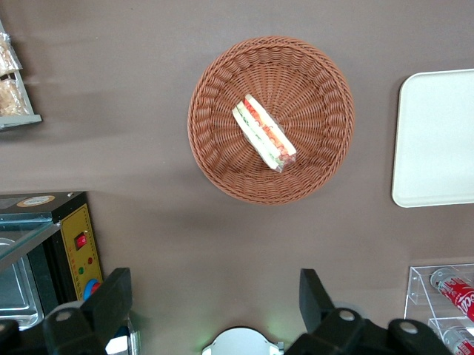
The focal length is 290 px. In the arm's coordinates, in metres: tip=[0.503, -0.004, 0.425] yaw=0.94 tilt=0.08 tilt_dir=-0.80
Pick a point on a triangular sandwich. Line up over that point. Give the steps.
Triangular sandwich: pixel (264, 133)
Going straight down, the gripper lands at: (234, 155)
Offset right in the picture ≈ 0.053 m
Offset up in the picture ≈ 0.050 m
Picture right, in the arm's axes = (cos(yaw), sin(yaw)) = (cos(0.94), sin(0.94)) = (0.590, 0.808)
Picture up, in the arm's axes = (-sin(yaw), cos(yaw)) = (-0.808, 0.590)
Move = offset right × picture right + offset up × picture up = 0.053 × (0.590, 0.808) + 0.050 × (-0.808, 0.590) = (-0.009, 0.072) m
Target = tip + move = (0.503, -0.004) + (-0.009, 0.072) = (0.494, 0.068) m
Length of the move = √((-0.009)² + 0.072²) = 0.073 m
Lined up already (within 0.02 m)? 0.073 ≥ 0.02, so no
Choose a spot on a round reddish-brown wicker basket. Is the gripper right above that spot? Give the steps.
Round reddish-brown wicker basket: pixel (223, 163)
Going straight down, the gripper lands at: (234, 155)
Offset right in the picture ≈ -0.022 m
Offset up in the picture ≈ -0.015 m
Picture right, in the arm's axes = (cos(yaw), sin(yaw)) = (cos(0.94), sin(0.94)) = (0.590, 0.808)
Picture up, in the arm's axes = (-sin(yaw), cos(yaw)) = (-0.808, 0.590)
Move = offset right × picture right + offset up × picture up = -0.022 × (0.590, 0.808) + (-0.015) × (-0.808, 0.590) = (-0.001, -0.027) m
Target = tip + move = (0.503, -0.004) + (-0.001, -0.027) = (0.502, -0.031) m
Length of the move = √((-0.001)² + (-0.027)²) = 0.027 m
Lined up (within 0.02 m)? 0.027 ≥ 0.02, so no
